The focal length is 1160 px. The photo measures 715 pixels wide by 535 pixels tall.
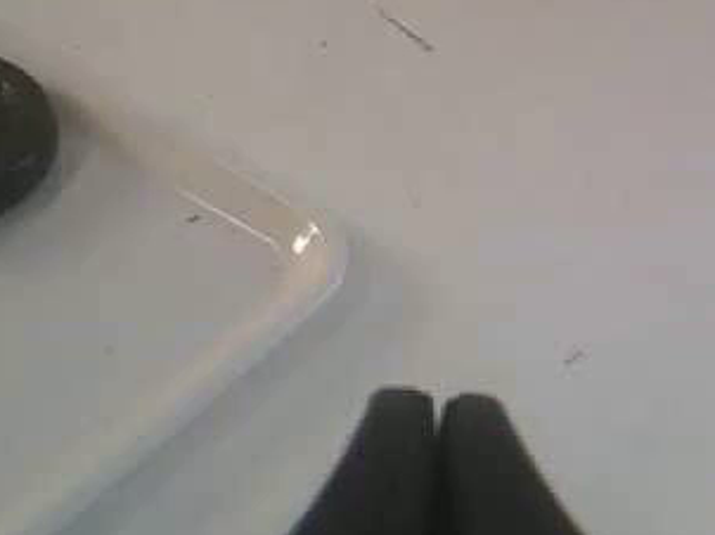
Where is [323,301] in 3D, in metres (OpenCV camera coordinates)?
(-0.010, 0.010, 0.363)

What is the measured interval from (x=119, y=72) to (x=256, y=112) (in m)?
0.058

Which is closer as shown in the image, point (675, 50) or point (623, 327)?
point (623, 327)

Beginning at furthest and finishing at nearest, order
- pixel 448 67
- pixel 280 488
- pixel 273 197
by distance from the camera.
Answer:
1. pixel 448 67
2. pixel 273 197
3. pixel 280 488

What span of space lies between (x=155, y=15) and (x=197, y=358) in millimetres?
193

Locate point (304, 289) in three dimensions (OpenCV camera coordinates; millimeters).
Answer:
(-16, 7, 365)

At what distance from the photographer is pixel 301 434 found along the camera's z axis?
1.067 ft

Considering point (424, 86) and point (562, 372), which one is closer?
point (562, 372)

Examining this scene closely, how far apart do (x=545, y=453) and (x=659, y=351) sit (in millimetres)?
57

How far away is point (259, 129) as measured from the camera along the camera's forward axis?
427mm

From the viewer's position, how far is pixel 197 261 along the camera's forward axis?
37.3cm

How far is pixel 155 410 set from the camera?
328mm

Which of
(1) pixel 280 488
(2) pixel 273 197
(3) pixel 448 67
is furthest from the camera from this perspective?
(3) pixel 448 67

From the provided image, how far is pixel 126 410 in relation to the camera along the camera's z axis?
328mm

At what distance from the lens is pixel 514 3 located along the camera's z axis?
1.671 feet

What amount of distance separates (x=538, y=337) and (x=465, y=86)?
0.137m

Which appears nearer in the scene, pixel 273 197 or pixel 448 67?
pixel 273 197

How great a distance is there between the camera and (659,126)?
0.445m

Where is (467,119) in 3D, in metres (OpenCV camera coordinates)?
(0.042, -0.056, 0.441)

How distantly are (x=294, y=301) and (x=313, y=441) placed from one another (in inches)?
2.08

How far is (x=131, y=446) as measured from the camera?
0.319m

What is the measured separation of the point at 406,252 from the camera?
38.2 centimetres

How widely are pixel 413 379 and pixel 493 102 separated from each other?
15.0 centimetres
